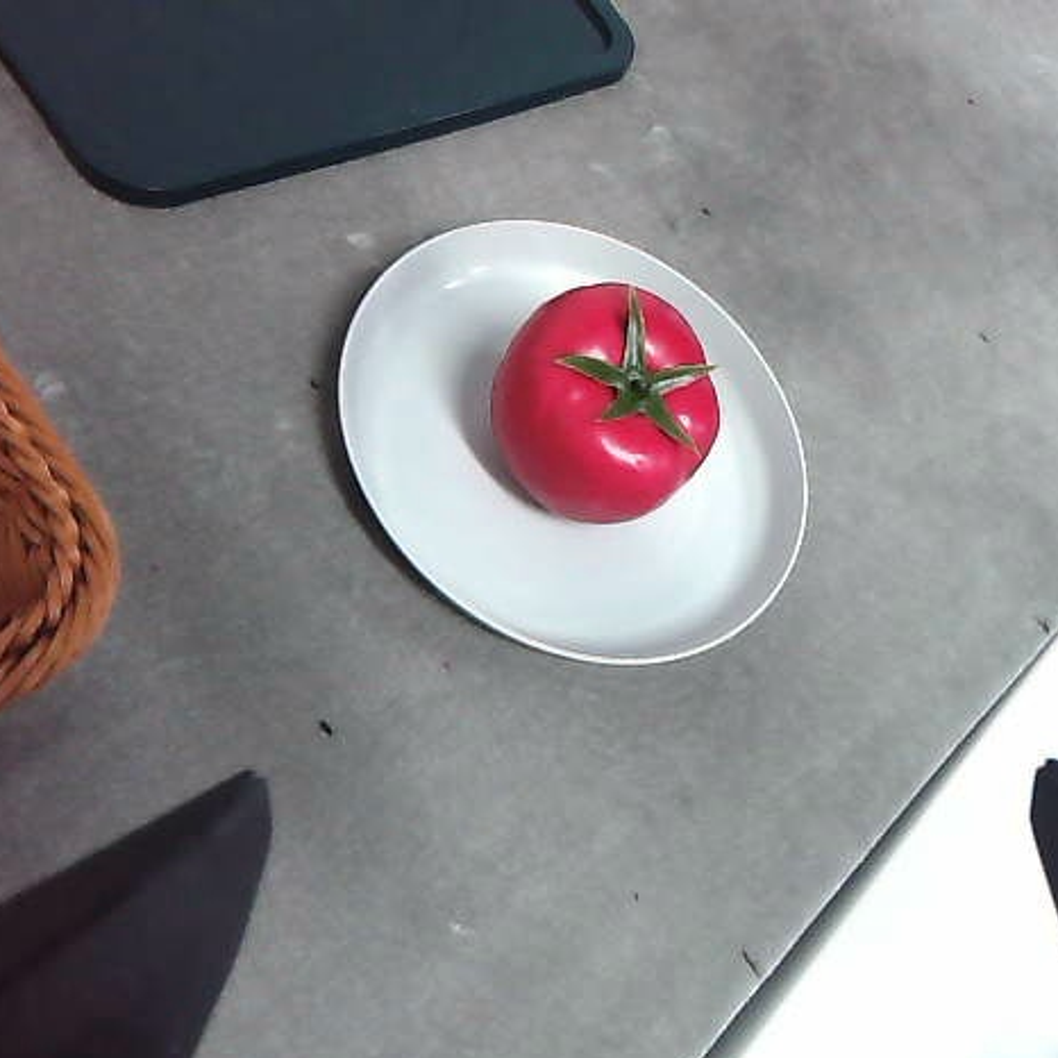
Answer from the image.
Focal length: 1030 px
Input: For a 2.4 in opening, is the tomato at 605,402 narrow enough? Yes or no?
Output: No.
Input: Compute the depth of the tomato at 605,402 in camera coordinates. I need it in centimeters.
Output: 34.1 cm, roughly.
